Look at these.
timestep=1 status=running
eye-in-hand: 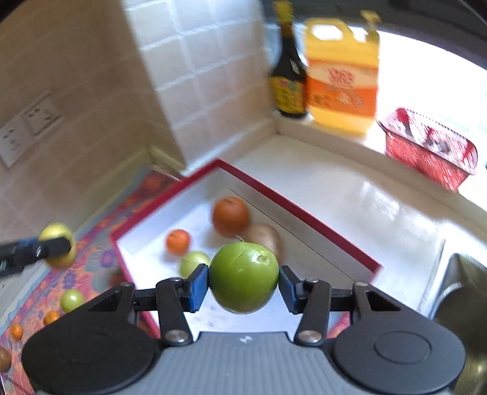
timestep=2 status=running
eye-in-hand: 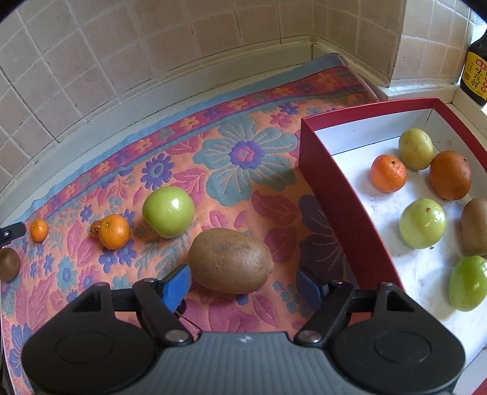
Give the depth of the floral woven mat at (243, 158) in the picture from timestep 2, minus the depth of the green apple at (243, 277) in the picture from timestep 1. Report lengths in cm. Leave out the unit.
14.1
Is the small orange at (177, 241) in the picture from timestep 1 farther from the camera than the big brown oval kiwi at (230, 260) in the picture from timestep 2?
Yes.
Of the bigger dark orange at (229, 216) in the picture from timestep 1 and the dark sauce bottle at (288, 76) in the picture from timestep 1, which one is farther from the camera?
dark sauce bottle
